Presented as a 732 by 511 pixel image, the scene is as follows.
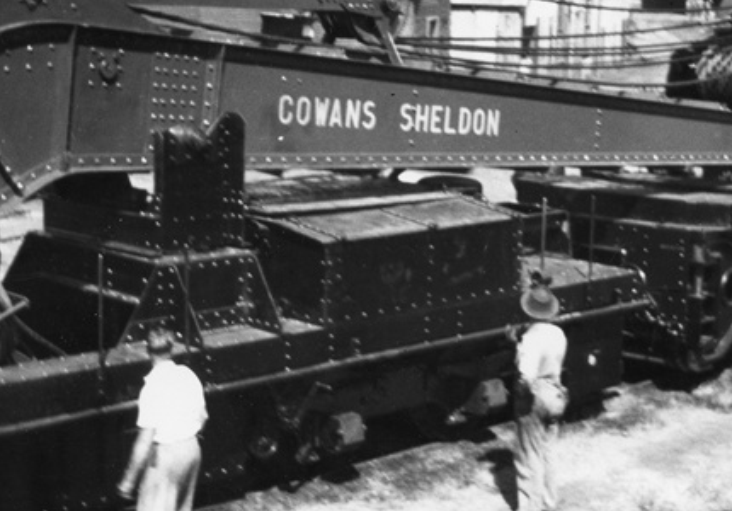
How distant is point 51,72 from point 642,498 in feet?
14.5

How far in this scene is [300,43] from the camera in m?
9.34

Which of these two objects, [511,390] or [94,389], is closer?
[94,389]

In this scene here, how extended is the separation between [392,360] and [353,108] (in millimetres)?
1522

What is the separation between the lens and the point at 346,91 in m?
9.24

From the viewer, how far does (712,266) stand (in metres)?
11.8

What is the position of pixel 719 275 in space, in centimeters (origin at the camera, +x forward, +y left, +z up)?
(1196, -270, -15)

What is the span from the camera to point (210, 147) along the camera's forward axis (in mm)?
8414

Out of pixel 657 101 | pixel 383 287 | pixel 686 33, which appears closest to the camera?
pixel 383 287

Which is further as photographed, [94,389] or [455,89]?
[455,89]

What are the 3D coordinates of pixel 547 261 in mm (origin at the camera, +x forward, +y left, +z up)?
(11350, -1312, -43)

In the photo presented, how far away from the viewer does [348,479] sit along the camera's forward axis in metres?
9.59

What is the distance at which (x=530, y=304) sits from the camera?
30.7 ft

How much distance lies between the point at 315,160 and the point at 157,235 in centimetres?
114

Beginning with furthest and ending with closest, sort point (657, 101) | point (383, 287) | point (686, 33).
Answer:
point (686, 33) > point (657, 101) > point (383, 287)

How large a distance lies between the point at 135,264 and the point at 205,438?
1028 millimetres

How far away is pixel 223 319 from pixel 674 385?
15.8ft

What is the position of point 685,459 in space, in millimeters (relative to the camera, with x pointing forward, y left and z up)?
(10469, -2124, -1352)

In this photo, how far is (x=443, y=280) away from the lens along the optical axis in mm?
9610

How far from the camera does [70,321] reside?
920 cm

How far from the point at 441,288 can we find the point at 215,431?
68.5 inches

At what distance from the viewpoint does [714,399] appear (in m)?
11.9

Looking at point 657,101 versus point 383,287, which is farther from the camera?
point 657,101
